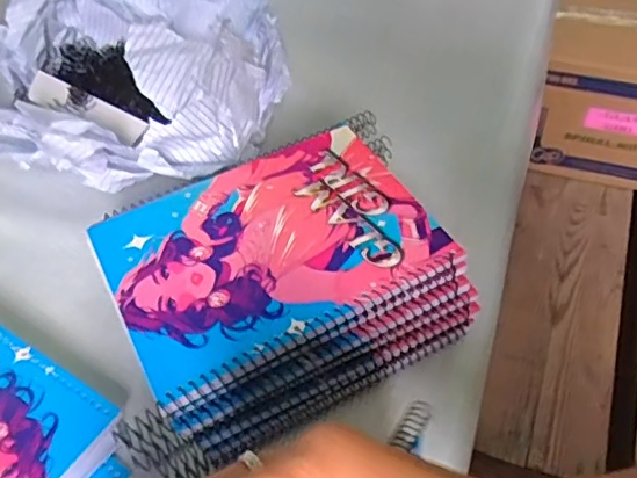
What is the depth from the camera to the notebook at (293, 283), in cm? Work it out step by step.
Edge pixels: (123, 323), (415, 198)
True size parallel to the image plane ≈ 20.1 cm
Apparent size = sqrt((415 - 123)^2 + (323 - 198)^2) = 318 px
Focal length ≈ 650 px
Distance from the camera = focal length * true size / apparent size = 650 * 20.1 / 318 = 41.1 cm
